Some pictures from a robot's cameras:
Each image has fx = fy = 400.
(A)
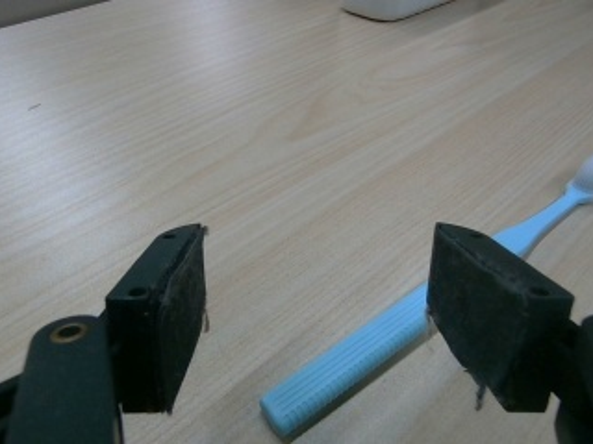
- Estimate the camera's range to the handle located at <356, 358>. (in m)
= 0.124
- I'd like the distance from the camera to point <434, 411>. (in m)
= 0.114
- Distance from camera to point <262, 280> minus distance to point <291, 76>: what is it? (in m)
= -0.127
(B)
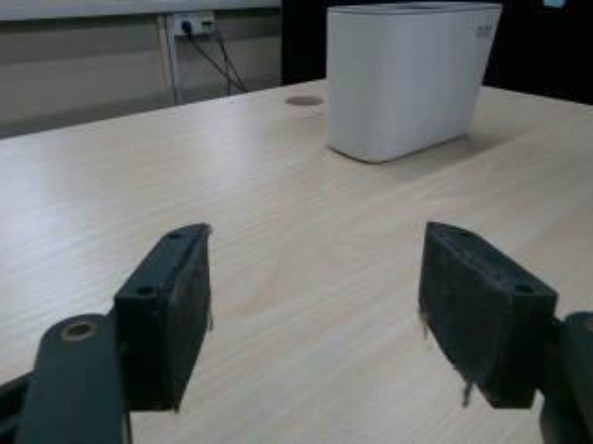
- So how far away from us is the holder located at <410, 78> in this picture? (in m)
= 0.301
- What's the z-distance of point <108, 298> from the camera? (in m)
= 0.188
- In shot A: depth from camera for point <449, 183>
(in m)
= 0.189
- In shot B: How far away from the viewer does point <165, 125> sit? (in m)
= 0.416
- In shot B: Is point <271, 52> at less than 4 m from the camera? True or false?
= true
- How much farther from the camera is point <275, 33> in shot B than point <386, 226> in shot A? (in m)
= 1.541
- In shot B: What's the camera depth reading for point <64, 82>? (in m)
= 1.302
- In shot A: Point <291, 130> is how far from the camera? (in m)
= 0.226
